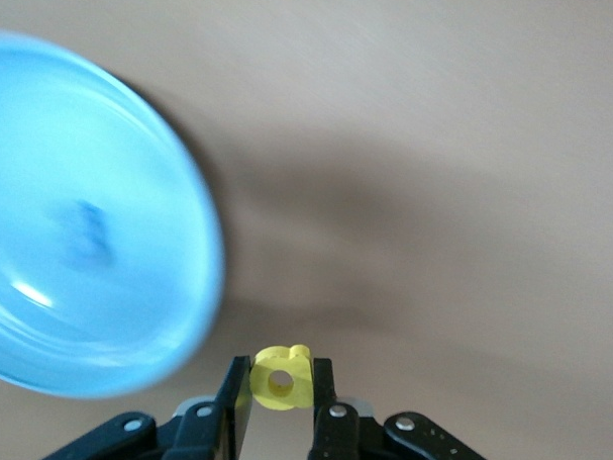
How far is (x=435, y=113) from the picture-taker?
7.66 inches

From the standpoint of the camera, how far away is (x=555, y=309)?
21.9cm

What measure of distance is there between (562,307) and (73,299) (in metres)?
0.286

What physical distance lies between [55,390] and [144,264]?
0.319 feet

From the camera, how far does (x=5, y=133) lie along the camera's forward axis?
0.687 ft

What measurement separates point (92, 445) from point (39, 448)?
0.251 metres

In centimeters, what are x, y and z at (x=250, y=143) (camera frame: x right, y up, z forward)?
(-2.9, 4.6, 20.6)

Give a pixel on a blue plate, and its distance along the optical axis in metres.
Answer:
[129,318], 0.234 metres

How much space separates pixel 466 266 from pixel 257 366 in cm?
13.2

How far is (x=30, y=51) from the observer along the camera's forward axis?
183 mm

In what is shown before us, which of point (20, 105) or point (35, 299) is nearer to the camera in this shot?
point (20, 105)

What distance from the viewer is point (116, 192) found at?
214 mm

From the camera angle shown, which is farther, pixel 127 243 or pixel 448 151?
pixel 127 243

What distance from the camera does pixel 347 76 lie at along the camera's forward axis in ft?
0.632

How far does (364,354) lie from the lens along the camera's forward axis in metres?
0.237

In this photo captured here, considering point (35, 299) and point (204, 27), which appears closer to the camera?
point (204, 27)

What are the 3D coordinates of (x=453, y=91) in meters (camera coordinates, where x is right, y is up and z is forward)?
(0.072, 0.068, 0.191)

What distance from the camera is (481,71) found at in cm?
18.7
